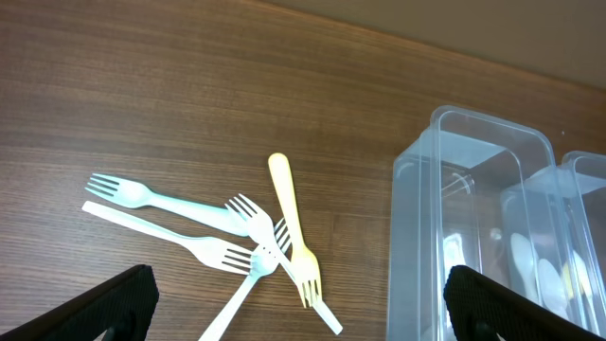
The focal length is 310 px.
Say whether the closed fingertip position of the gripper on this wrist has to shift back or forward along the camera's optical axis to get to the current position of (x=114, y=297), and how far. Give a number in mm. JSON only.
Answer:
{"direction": "back", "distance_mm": 20}

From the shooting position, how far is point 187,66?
1.187 feet

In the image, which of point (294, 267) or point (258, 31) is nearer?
point (294, 267)

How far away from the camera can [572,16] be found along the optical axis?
1.312 feet

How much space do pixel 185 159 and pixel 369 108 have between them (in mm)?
233

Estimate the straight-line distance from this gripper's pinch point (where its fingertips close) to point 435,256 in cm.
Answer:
18.5

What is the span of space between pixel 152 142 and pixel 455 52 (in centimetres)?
44.9

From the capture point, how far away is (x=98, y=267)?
10.65 inches

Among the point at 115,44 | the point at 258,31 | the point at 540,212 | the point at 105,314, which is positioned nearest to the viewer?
the point at 105,314

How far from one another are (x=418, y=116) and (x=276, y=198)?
0.223 m

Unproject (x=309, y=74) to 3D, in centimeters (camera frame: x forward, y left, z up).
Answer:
(39.6, -0.7, 12.5)

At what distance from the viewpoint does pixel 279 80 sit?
0.383 m

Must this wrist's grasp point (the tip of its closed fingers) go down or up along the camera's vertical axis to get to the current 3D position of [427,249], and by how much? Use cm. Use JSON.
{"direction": "down", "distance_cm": 3.2}

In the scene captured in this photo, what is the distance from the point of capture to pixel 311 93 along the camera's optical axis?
0.386m

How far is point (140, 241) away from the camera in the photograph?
285 millimetres

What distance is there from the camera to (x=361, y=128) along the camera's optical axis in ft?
1.257

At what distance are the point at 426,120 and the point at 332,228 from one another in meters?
0.202

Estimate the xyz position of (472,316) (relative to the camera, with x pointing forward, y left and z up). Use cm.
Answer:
(8.1, -4.5, -3.9)

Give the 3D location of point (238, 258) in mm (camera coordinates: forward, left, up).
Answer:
(296, 63, -84)

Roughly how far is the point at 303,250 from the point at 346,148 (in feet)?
0.438

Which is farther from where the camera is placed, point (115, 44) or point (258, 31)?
point (258, 31)

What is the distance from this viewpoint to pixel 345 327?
0.297 m

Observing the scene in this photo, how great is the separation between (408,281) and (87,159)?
331 mm

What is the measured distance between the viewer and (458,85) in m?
0.447

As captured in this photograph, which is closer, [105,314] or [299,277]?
[105,314]

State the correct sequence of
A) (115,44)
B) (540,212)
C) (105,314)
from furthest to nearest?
(115,44) → (540,212) → (105,314)

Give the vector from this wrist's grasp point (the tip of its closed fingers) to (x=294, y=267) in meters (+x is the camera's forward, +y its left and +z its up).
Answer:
(0.204, 0.007, -0.060)
